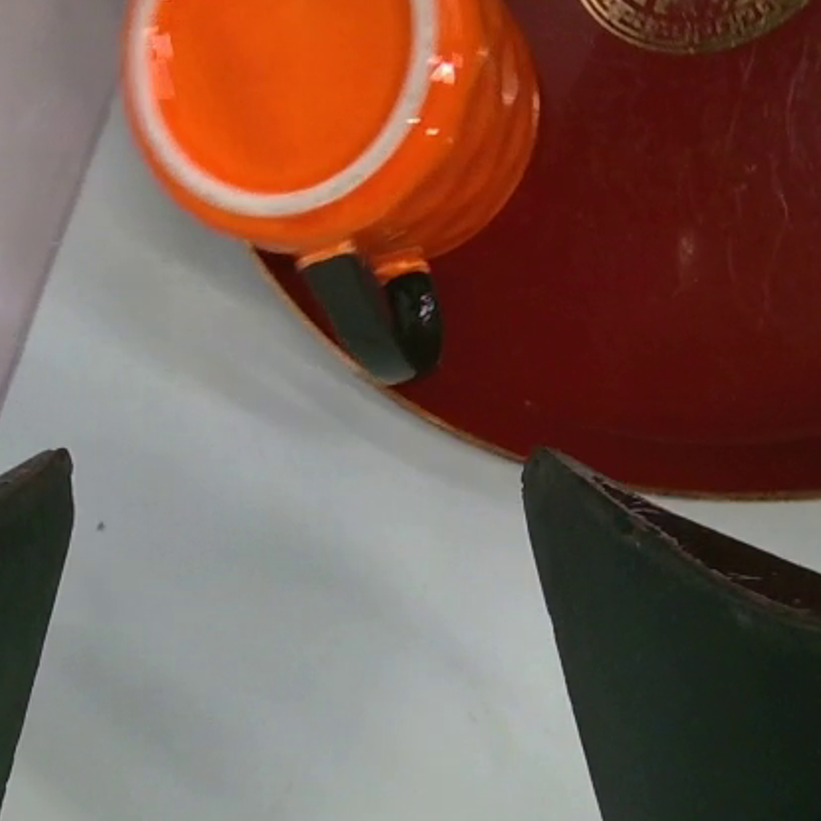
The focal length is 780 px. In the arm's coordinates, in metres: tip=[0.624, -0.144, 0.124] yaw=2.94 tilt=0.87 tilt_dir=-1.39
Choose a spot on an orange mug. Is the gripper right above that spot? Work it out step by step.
Orange mug: pixel (322, 62)
Spot straight below the gripper: (413, 401)
Offset right in the image ≈ 0.000 m
Offset up in the image ≈ 0.078 m
Image right, in the arm's axes = (cos(yaw), sin(yaw)) = (cos(2.94), sin(2.94)) = (-0.980, 0.200)
Image up, in the arm's axes = (-sin(yaw), cos(yaw)) = (-0.200, -0.980)
Move = offset right × image right + offset up × image up = 0.000 × (-0.980, 0.200) + 0.078 × (-0.200, -0.980) = (-0.016, -0.076) m
Goal = tip + move = (0.624, -0.144) + (-0.016, -0.076) = (0.608, -0.220) m
Length of the move = √((-0.016)² + (-0.076)²) = 0.078 m
Lined up (within 0.02 m)? 0.078 ≥ 0.02, so no
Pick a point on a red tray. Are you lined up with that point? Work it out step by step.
Red tray: pixel (738, 290)
Spot straight below the gripper: (413, 401)
Offset right in the image ≈ 0.084 m
Offset up in the image ≈ 0.030 m
Image right, in the arm's axes = (cos(yaw), sin(yaw)) = (cos(2.94), sin(2.94)) = (-0.980, 0.200)
Image up, in the arm's axes = (-sin(yaw), cos(yaw)) = (-0.200, -0.980)
Move = offset right × image right + offset up × image up = 0.084 × (-0.980, 0.200) + 0.030 × (-0.200, -0.980) = (-0.088, -0.013) m
Goal = tip + move = (0.624, -0.144) + (-0.088, -0.013) = (0.536, -0.157) m
Length of the move = √((-0.088)² + (-0.013)²) = 0.089 m
Lined up (within 0.02 m)? 0.089 ≥ 0.02, so no
